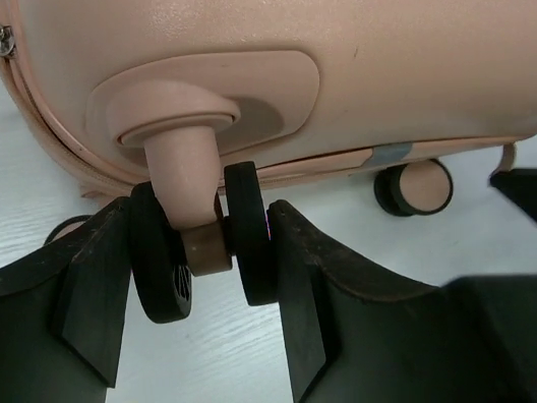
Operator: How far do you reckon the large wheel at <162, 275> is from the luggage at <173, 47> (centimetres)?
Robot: It comes to 6.9 centimetres.
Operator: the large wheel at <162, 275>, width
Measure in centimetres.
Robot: Around 1.7 centimetres across.
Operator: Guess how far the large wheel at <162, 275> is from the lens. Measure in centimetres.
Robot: Roughly 12.5 centimetres from the viewpoint.
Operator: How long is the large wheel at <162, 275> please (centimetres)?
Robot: 4.6 centimetres, roughly.
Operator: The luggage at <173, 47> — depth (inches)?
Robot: That's 4.1 inches.
